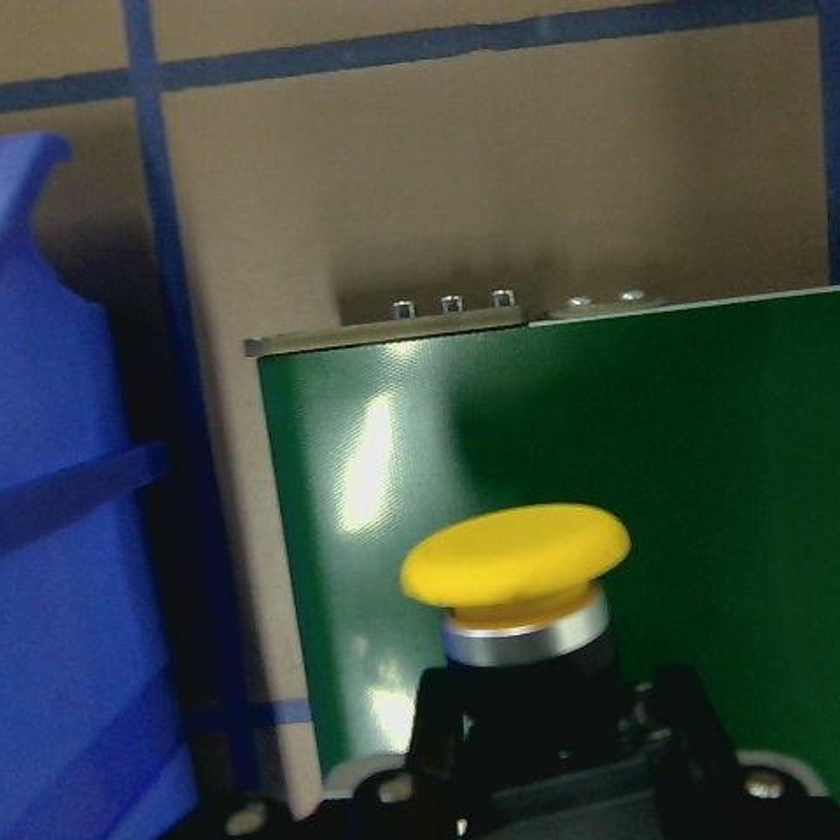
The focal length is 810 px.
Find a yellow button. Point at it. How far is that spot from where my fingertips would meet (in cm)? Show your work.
Where the fingertips would meet: pixel (569, 714), depth ≈ 16.0 cm
Yellow button: pixel (520, 564), depth ≈ 13.9 cm
Forward = object depth - fingertip depth = 13.9 - 16.0 = -2.1 cm
Right of the fingertips ≈ -1.0 cm
Down from the fingertips ≈ -3.3 cm
Straight-line distance = √(forward² + right² + down²) = √((-2.1)² + (-1.0)² + (-3.3)²) = 4.0 cm
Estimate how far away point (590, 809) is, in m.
0.11
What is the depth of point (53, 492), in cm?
22.9
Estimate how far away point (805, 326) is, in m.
0.22
